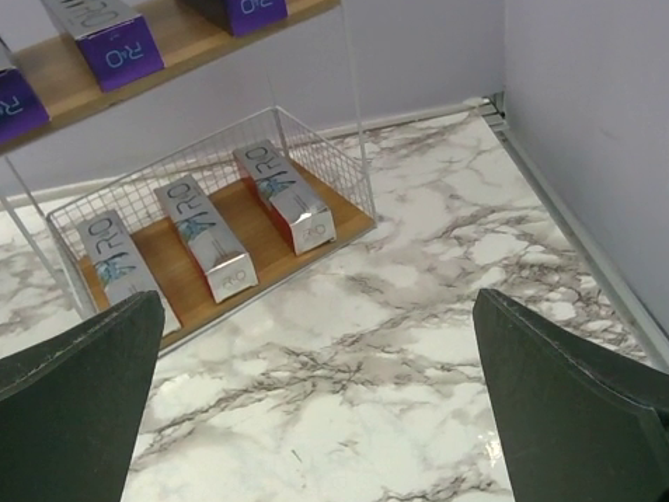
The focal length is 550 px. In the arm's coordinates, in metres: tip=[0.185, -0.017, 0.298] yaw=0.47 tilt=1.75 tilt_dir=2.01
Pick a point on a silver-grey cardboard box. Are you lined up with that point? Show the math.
Silver-grey cardboard box: at (211, 241)
Spot straight below the gripper: below the image
Gap right in the image ≈ -0.160 m
Gap up in the image ≈ 0.316 m
Image right, in the arm's axes = (cos(yaw), sin(yaw)) = (cos(0.47), sin(0.47)) = (0.892, 0.453)
Image up, in the arm's axes = (-sin(yaw), cos(yaw)) = (-0.453, 0.892)
Move = gap right × image right + gap up × image up = -0.160 × (0.892, 0.453) + 0.316 × (-0.453, 0.892) = (-0.286, 0.209) m
New position = tip + move = (0.185, -0.017) + (-0.286, 0.209) = (-0.101, 0.192) m
Length of the move = √((-0.286)² + 0.209²) = 0.354 m
Lined up (within 0.02 m)? 0.354 ≥ 0.02, so no
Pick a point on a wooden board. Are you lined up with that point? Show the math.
Wooden board: at (191, 42)
Spot straight below the gripper: below the image
Gap right in the image ≈ -0.112 m
Gap up in the image ≈ 0.318 m
Image right, in the arm's axes = (cos(yaw), sin(yaw)) = (cos(0.47), sin(0.47)) = (0.892, 0.453)
Image up, in the arm's axes = (-sin(yaw), cos(yaw)) = (-0.453, 0.892)
Move = gap right × image right + gap up × image up = -0.112 × (0.892, 0.453) + 0.318 × (-0.453, 0.892) = (-0.244, 0.233) m
New position = tip + move = (0.185, -0.017) + (-0.244, 0.233) = (-0.059, 0.216) m
Length of the move = √((-0.244)² + 0.233²) = 0.337 m
Lined up (within 0.02 m)? 0.337 ≥ 0.02, so no
